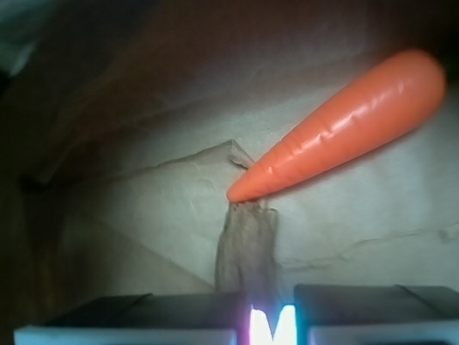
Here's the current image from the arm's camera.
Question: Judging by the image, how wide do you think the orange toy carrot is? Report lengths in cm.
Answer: 2.5 centimetres.

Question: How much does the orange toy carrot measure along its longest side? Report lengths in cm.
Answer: 10.2 centimetres.

